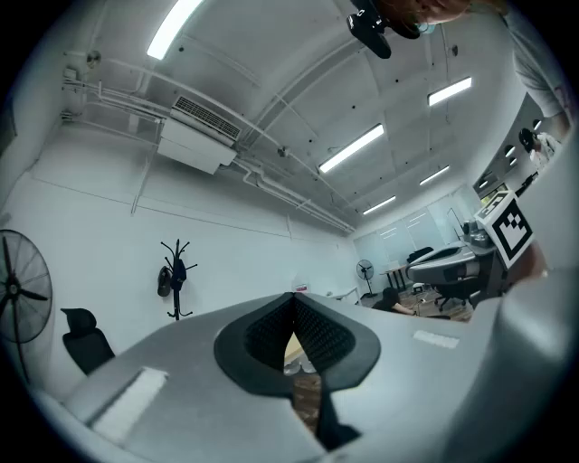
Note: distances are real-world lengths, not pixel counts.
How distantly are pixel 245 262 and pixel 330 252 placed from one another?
2.76 meters

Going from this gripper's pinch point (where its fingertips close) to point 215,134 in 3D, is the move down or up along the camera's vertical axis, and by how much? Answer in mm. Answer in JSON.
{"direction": "up", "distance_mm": 1163}

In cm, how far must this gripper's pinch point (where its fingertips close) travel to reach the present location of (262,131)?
189.4

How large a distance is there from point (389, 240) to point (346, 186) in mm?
2593

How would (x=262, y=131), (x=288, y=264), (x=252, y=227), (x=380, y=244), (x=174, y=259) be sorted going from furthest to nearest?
(x=380, y=244) > (x=288, y=264) > (x=252, y=227) > (x=262, y=131) > (x=174, y=259)

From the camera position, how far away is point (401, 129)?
2.29 metres

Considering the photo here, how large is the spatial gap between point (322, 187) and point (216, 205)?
3066 mm

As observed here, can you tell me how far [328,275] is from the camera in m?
3.28

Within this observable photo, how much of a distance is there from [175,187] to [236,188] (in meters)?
1.00

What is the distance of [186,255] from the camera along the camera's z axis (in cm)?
126.9

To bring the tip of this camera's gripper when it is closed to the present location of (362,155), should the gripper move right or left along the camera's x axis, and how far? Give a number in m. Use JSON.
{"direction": "right", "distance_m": 1.790}

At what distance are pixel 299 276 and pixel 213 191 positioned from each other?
75.88 inches

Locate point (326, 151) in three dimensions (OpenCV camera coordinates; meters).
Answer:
(0.743, -1.643, 2.636)

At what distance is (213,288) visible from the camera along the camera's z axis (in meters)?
1.33

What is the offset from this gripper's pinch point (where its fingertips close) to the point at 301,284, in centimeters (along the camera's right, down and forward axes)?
(16.3, 86.5, 201.6)

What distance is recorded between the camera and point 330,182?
3.79 metres

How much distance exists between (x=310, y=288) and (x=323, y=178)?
2.85 metres

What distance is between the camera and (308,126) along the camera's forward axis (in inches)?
80.67

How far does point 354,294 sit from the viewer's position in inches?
156.97

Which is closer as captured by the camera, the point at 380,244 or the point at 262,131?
the point at 262,131

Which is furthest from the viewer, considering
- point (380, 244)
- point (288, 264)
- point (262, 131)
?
point (380, 244)

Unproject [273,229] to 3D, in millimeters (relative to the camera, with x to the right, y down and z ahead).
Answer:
(-328, 17, 2516)

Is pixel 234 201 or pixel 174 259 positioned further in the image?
pixel 234 201

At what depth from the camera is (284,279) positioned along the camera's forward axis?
2.18 m

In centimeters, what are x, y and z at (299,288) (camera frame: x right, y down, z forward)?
(14.2, 98.3, 212.6)

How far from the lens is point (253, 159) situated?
6.206ft

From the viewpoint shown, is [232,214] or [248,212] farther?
[248,212]
